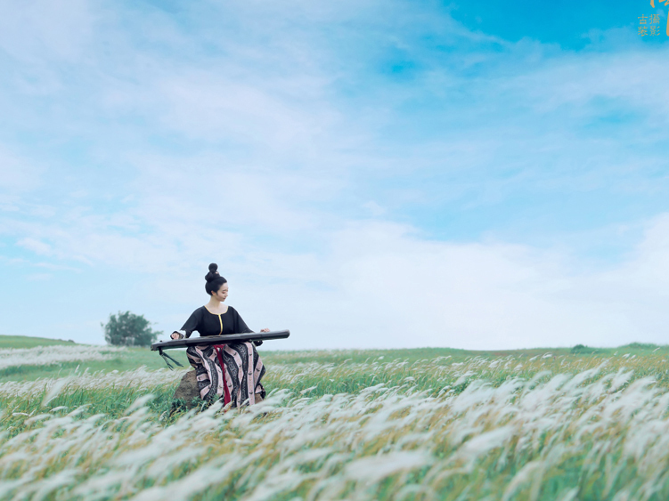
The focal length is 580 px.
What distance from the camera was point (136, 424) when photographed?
5.02 metres

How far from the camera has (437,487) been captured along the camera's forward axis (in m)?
3.50

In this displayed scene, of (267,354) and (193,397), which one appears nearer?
(193,397)

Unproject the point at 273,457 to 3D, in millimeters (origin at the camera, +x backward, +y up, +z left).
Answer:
(-4185, -1489, 444)

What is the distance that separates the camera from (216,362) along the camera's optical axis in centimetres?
841

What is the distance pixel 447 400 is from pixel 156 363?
2077 cm

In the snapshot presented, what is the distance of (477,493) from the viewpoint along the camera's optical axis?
134 inches

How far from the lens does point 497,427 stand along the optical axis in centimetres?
452

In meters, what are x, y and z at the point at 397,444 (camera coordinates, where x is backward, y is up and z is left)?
(-3.98, -1.31, -0.42)

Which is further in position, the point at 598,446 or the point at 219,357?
the point at 219,357

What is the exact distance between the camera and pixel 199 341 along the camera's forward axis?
7937 millimetres

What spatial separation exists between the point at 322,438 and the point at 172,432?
1.31 metres

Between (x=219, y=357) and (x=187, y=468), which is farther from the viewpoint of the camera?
(x=219, y=357)

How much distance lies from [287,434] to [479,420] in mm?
1638

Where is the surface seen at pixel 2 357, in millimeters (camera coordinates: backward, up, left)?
(-28248, -5351, 16526)

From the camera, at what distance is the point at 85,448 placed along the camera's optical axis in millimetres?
4310

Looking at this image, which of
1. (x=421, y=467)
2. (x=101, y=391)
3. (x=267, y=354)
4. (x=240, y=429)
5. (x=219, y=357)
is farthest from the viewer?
(x=267, y=354)

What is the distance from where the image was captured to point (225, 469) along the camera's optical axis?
306 cm

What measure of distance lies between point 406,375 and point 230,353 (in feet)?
14.2

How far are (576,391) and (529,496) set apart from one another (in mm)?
2764

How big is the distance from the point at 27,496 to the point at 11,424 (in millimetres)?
4474

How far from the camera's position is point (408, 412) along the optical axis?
5.71 meters

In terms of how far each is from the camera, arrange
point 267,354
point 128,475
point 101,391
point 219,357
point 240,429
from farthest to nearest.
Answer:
point 267,354 > point 101,391 > point 219,357 > point 240,429 > point 128,475
